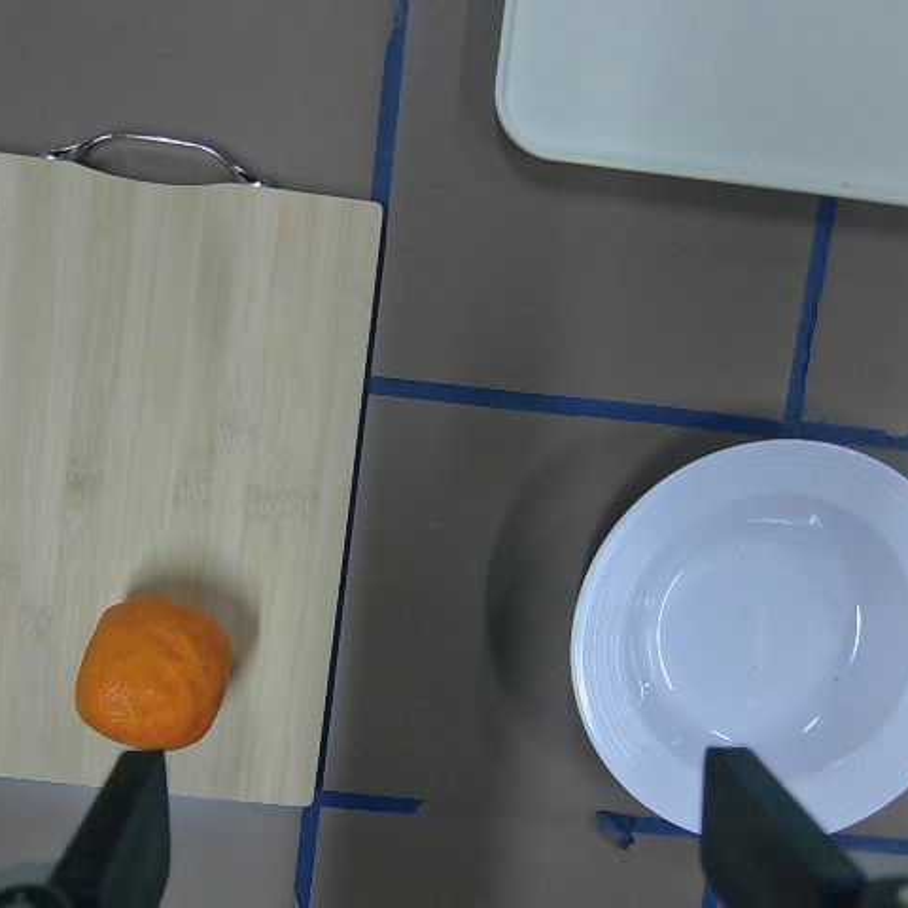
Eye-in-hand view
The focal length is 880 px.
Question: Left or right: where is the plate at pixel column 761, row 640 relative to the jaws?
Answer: The plate at pixel column 761, row 640? right.

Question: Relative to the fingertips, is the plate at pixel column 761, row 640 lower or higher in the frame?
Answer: The plate at pixel column 761, row 640 is higher in the frame.

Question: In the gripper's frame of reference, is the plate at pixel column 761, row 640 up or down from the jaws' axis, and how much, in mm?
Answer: Go 85 millimeters down.

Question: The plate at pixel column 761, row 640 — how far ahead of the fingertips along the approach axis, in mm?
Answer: 334 millimeters or so.

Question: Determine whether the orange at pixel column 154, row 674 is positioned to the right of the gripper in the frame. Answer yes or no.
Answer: No.

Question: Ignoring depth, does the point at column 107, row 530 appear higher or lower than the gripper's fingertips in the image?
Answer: In the image, the point at column 107, row 530 appears higher than the gripper's fingertips.

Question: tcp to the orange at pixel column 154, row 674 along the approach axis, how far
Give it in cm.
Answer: Looks like 24.7 centimeters.

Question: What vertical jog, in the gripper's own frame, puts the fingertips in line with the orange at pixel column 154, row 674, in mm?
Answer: The gripper should go 73 millimeters down.

